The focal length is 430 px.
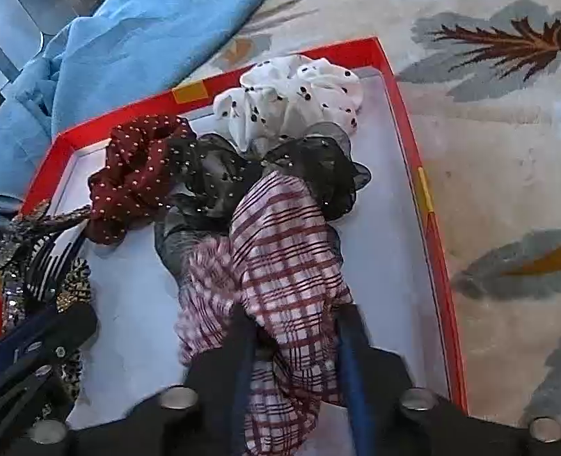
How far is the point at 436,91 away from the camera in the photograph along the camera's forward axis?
244mm

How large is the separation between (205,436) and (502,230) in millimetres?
160

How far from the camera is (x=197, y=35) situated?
399 mm

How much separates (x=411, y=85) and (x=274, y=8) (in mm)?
219

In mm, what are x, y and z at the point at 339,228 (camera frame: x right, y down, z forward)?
(28, 0, 204)

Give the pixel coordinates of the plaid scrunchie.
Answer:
(280, 282)

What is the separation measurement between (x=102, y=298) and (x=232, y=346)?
0.15 m

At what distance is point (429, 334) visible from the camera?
6.30 inches

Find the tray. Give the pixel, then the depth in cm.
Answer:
(429,213), 16.1 cm

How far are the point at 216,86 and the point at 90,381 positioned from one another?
0.681 feet

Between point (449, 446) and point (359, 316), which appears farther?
point (359, 316)

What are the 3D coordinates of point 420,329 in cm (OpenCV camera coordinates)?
(5.6, 4.1, 16.3)

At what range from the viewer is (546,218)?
0.17 meters

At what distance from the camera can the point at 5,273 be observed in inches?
8.57

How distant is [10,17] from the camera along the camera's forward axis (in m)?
0.78

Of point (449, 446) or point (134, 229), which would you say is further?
point (134, 229)

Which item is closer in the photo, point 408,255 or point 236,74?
point 408,255

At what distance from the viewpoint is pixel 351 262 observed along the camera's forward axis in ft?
0.63

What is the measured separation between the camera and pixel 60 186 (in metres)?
0.31
